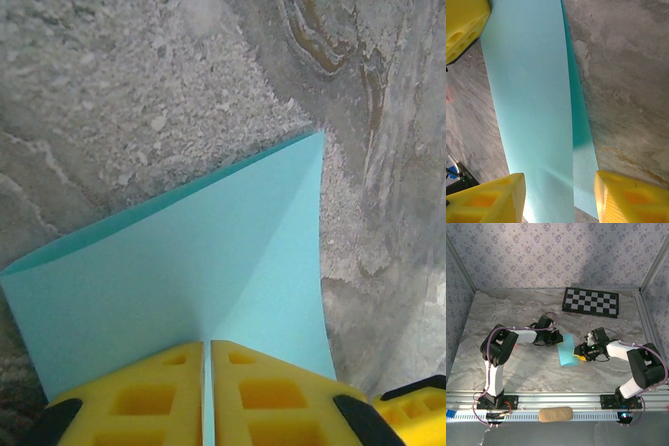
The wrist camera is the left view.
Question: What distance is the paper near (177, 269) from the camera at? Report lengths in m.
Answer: 0.085 metres.

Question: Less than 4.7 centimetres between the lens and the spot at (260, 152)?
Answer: Nope.

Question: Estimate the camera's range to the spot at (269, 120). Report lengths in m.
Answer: Maybe 0.099 metres.

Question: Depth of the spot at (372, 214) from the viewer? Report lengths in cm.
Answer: I'd estimate 16.4 centimetres.

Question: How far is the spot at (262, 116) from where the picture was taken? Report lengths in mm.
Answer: Roughly 97 millimetres from the viewpoint.

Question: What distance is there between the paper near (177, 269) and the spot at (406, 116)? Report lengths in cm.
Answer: The distance is about 14.3 centimetres.

